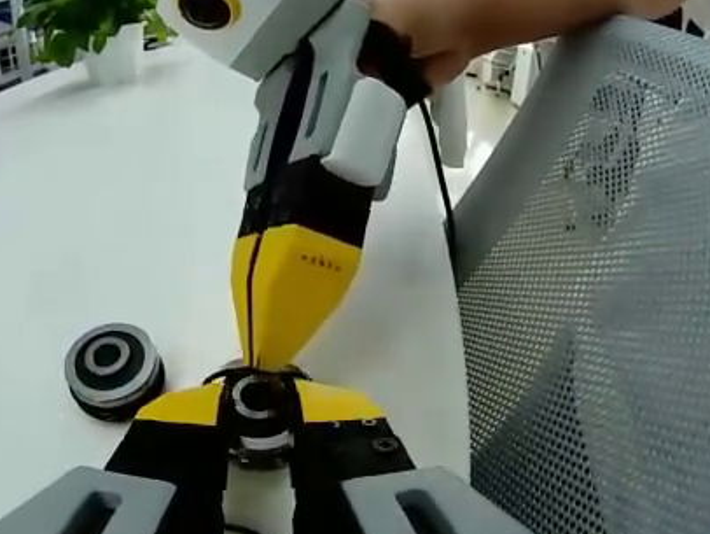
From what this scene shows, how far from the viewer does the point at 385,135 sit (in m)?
0.108

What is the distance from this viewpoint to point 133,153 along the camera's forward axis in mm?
311

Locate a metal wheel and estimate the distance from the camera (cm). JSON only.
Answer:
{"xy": [261, 417], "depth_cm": 12.0}

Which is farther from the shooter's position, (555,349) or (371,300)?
(371,300)

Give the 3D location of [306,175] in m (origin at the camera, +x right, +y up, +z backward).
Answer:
(-0.014, 0.026, -0.105)

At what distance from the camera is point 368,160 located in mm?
107

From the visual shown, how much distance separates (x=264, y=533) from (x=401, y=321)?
0.392 ft

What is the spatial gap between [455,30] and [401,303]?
0.478 feet

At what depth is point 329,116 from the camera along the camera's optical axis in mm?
105

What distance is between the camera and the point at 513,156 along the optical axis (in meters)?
0.229

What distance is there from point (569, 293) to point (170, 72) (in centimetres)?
82.6

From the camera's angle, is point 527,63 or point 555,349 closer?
point 555,349

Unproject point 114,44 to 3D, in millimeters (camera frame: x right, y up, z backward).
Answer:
(-464, 440, -522)

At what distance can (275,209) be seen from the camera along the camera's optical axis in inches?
4.45

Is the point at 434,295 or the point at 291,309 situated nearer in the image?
the point at 291,309

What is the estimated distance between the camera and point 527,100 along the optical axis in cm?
22.0

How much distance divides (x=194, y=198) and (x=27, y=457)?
0.703 feet

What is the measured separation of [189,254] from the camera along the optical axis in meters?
0.207
